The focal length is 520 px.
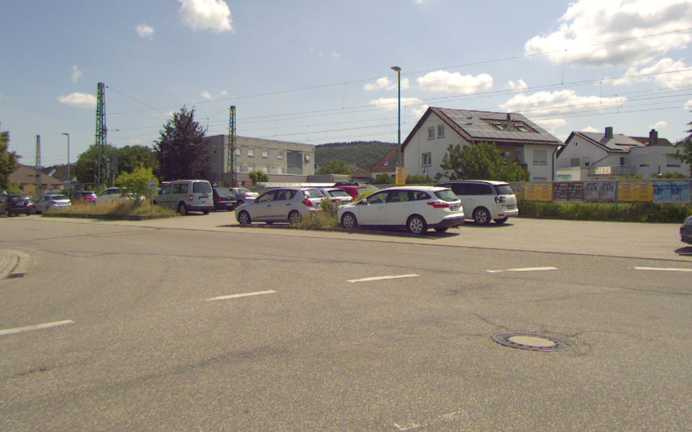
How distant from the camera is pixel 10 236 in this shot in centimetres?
1704

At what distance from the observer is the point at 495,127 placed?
53.8 metres

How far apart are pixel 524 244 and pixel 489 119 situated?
45699 mm

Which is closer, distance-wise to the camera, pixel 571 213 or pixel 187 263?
pixel 187 263

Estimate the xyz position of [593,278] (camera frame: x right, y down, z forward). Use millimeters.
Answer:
(4154, 1005, 9164)

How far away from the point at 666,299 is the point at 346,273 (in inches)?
187

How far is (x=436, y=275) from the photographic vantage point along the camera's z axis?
9.27 meters

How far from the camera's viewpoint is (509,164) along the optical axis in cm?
4799

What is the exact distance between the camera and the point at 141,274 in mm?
9407

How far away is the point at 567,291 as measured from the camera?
7.87 metres

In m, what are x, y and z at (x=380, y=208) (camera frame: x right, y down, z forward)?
(1.10, -0.26, 17.31)

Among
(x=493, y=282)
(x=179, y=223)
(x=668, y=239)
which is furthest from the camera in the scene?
(x=179, y=223)

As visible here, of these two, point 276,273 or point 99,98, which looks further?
point 99,98

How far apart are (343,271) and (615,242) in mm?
7646

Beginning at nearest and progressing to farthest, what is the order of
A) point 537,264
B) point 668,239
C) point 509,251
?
point 537,264 < point 509,251 < point 668,239

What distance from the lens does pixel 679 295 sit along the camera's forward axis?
7655mm

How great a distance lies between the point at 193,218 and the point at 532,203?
15494 mm

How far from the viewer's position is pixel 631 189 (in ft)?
72.7

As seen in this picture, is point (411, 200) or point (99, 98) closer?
point (411, 200)

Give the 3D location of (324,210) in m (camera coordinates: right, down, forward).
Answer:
(-0.81, -0.22, 19.13)

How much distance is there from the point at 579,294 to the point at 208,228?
13625 millimetres

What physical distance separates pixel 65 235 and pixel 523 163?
1641 inches

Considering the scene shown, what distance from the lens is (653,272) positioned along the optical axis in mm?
9589
